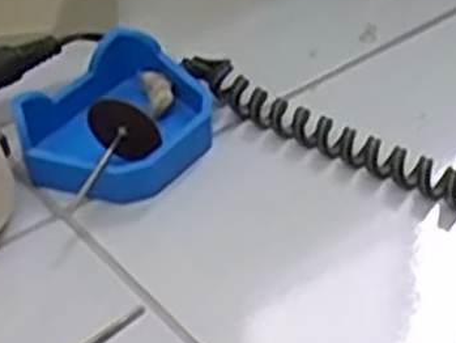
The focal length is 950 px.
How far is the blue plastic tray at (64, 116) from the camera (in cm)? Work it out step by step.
Opposite edges: (33, 184), (191, 75)
Actual size ≈ 7.8 cm
Size in pixels = √((191 - 33)² + (184 - 75)²) = 192 px
Depth = focal length · actual size / size in pixels = 950 · 7.8 / 192 = 38.6 cm
